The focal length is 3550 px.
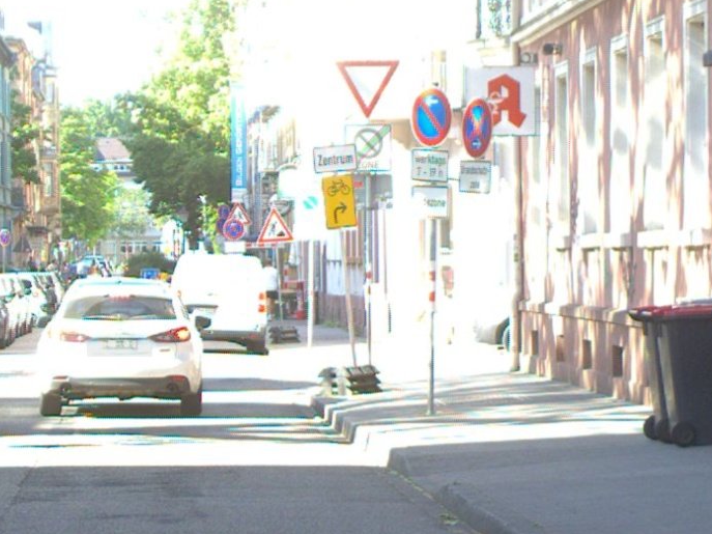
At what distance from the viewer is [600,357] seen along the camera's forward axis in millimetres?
40189

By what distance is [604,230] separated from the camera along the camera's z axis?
131 ft

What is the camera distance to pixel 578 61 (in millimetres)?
42375

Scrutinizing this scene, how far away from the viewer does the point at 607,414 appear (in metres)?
33.9

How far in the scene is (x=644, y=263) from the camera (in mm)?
36583

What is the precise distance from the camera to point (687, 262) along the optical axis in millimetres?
33483

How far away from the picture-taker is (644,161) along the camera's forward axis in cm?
3656

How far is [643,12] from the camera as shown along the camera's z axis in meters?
36.6

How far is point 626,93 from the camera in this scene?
128ft
